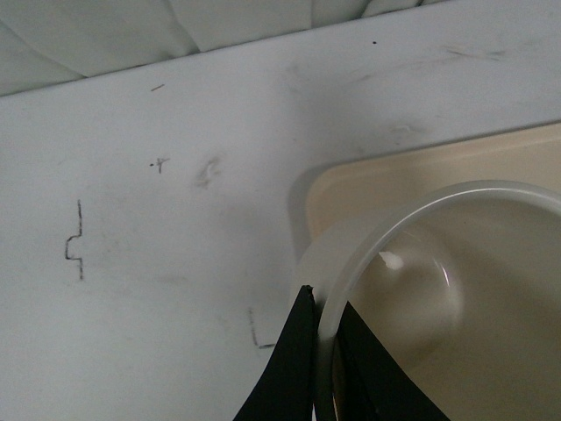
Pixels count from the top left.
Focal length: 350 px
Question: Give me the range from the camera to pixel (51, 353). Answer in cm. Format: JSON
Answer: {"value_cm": 27.4}

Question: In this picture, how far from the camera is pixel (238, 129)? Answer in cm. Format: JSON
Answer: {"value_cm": 31.5}

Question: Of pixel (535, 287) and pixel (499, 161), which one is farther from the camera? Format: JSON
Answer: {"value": "pixel (499, 161)"}

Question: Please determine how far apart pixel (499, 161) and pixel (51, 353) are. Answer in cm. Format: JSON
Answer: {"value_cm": 38.7}

